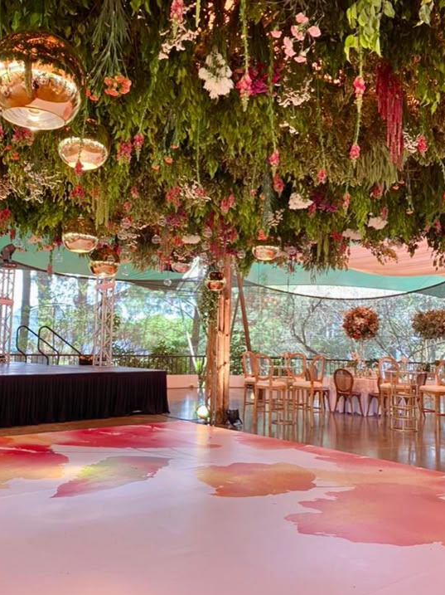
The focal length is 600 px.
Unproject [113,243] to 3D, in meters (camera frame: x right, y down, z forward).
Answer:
(-1.61, -0.80, 8.80)

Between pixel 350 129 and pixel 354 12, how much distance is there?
6.91 ft

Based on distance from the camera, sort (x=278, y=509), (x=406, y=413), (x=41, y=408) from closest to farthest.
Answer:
(x=278, y=509) → (x=41, y=408) → (x=406, y=413)

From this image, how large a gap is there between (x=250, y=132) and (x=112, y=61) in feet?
4.03

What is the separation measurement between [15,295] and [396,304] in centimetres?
1087

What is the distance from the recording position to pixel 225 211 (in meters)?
6.44

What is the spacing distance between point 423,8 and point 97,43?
1.66 m

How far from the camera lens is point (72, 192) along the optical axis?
5.81m

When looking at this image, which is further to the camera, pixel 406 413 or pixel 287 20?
pixel 406 413

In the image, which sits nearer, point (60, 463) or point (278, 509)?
point (278, 509)

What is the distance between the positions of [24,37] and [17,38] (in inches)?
1.0

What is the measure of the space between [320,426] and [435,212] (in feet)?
12.9

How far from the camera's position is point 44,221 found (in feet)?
24.0

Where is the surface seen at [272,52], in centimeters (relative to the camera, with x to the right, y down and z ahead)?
(29, -143, 346)

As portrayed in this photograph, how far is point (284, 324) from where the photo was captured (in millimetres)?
18181

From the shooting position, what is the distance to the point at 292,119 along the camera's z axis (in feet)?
13.5

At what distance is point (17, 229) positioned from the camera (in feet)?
28.8

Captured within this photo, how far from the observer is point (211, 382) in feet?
31.2

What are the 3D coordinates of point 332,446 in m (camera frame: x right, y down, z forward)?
(1.34, 1.81, 7.37)

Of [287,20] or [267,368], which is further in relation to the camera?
[267,368]

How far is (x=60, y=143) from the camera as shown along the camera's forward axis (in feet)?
11.8

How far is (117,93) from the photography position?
10.3ft

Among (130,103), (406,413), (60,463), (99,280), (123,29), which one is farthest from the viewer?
(99,280)
